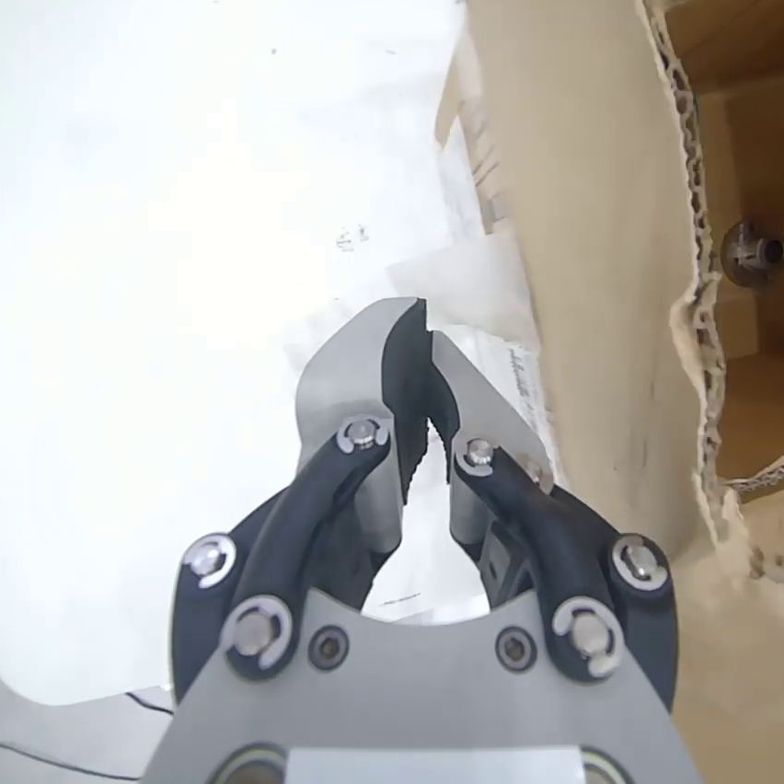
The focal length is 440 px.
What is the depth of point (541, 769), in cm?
4.8
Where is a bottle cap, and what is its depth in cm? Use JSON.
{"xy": [751, 253], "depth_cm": 33.3}
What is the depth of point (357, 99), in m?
0.314
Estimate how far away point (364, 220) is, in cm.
32.5
